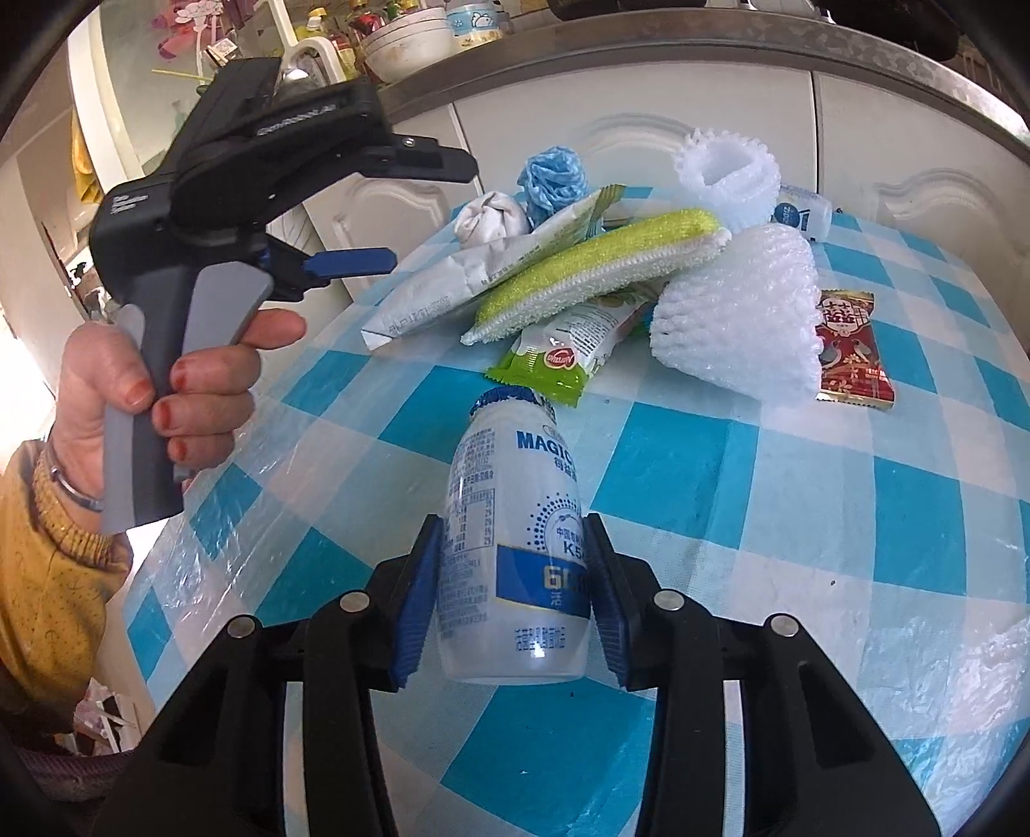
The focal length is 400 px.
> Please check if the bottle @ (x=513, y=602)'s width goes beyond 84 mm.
no
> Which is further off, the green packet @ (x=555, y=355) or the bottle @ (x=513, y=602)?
green packet
